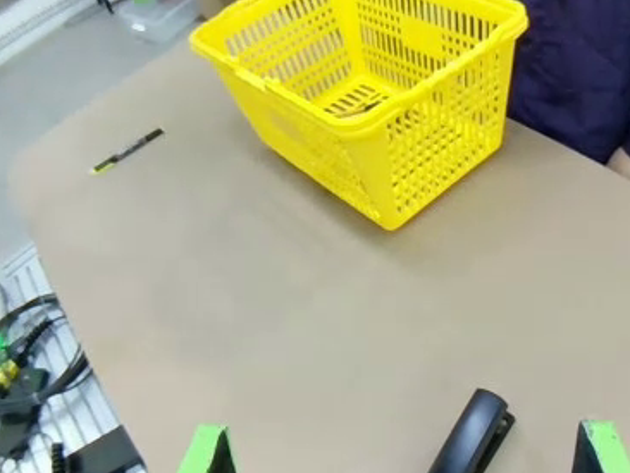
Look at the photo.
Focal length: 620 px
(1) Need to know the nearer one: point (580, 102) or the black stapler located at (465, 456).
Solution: The black stapler located at (465, 456)
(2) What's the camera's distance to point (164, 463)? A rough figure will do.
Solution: 585 millimeters
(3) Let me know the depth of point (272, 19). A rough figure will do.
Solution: 807 millimeters
